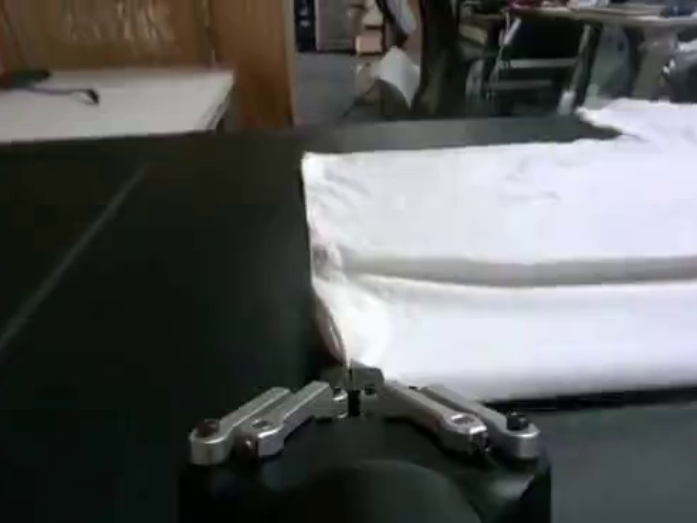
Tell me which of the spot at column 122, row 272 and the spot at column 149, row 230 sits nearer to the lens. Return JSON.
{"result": "spot at column 122, row 272"}
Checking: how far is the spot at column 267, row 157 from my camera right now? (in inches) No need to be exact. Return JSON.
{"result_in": 22}
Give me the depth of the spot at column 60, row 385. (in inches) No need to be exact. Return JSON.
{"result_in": 10}
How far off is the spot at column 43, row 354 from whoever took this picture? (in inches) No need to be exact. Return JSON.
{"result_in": 11}
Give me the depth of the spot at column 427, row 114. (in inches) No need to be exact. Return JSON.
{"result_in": 72}
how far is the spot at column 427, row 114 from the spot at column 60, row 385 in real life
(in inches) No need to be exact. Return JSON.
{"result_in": 69}
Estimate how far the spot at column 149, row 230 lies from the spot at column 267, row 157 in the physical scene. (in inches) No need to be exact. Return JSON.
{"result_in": 7}
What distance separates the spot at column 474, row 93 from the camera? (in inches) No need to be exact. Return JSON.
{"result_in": 66}
